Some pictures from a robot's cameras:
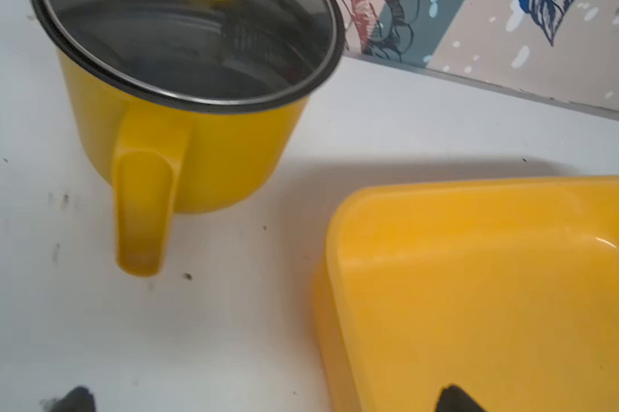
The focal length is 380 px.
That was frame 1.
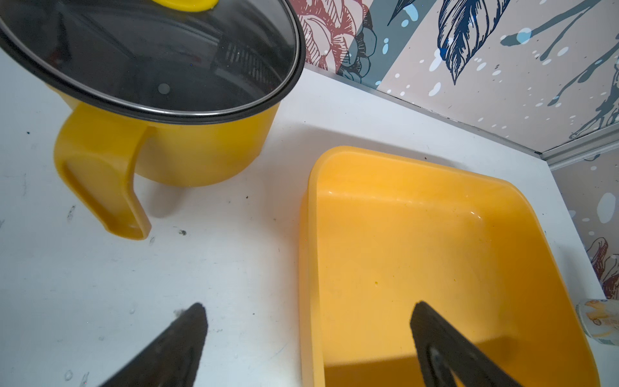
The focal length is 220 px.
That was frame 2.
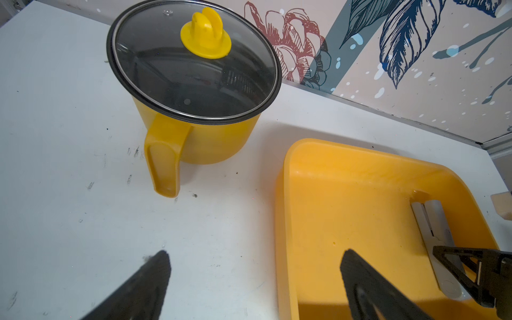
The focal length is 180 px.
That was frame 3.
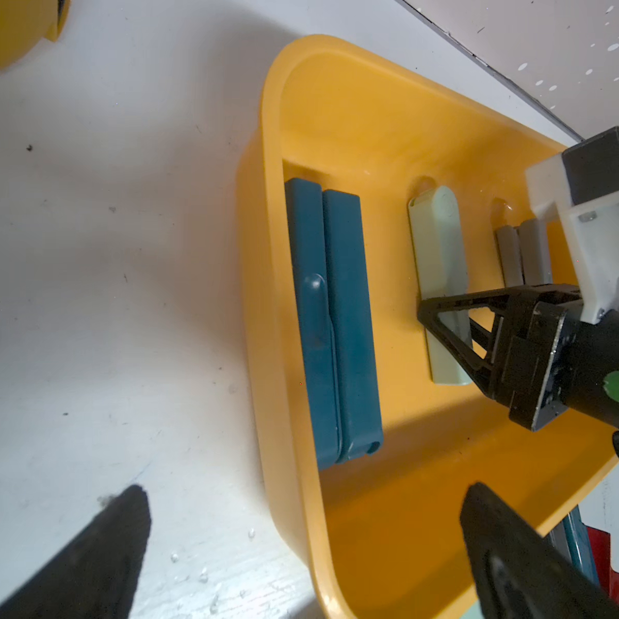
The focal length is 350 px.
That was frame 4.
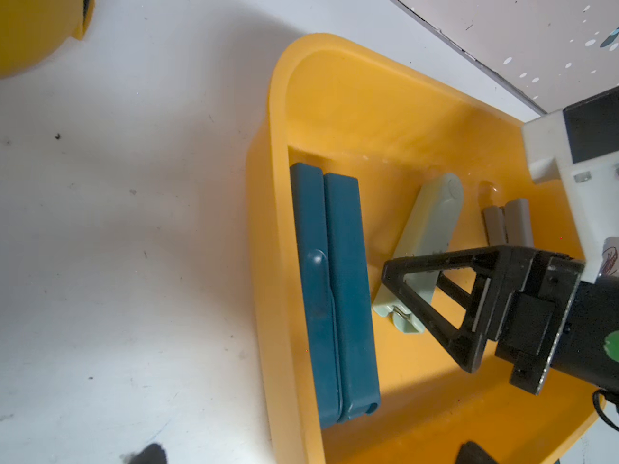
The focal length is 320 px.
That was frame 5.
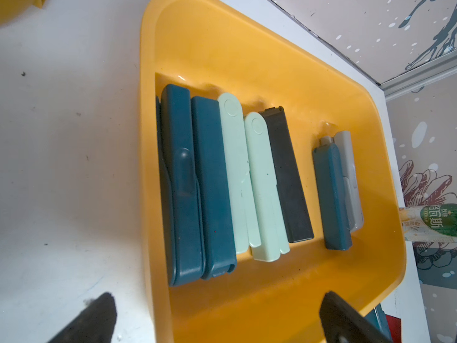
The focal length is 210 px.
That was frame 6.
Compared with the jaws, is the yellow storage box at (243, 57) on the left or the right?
right
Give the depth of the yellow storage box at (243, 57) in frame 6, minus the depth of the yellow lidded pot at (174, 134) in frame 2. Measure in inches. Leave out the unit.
3.0
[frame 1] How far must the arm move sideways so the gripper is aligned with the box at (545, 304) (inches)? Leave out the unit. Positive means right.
+9.1
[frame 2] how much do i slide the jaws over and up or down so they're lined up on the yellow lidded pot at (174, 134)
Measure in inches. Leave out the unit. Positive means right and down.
(-3.0, -2.3)
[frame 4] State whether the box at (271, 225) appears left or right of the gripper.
left
